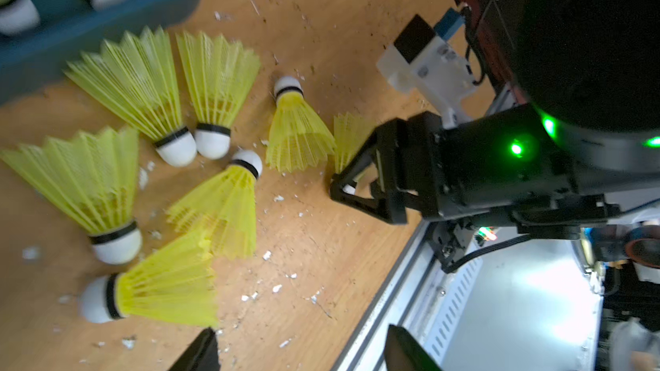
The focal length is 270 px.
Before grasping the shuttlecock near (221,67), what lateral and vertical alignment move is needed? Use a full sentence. Depth aside, aligning with the shuttlecock near (221,67) needs a move of 2.1 inches left and 2.9 inches up.
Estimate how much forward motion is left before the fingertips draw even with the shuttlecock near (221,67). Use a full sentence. Counting only the direction the gripper points, the shuttlecock near (221,67) is ahead of the jaw tips by 5.7 inches.
